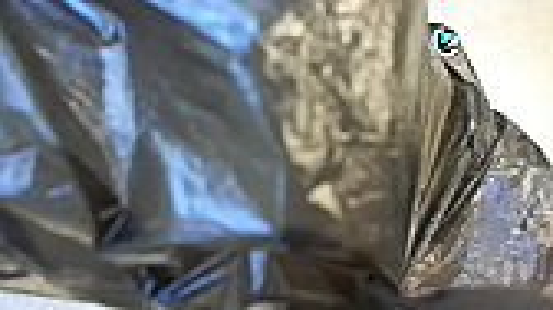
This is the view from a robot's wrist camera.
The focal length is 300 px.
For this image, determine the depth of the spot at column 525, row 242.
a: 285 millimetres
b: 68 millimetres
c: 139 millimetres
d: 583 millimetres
c
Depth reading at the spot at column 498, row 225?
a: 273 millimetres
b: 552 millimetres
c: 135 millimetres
c
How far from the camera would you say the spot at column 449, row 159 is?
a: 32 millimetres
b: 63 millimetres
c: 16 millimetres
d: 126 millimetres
d
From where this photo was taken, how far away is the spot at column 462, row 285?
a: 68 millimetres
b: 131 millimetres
b
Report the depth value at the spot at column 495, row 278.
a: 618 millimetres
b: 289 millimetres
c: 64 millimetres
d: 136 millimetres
d
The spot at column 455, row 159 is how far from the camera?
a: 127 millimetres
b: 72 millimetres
a
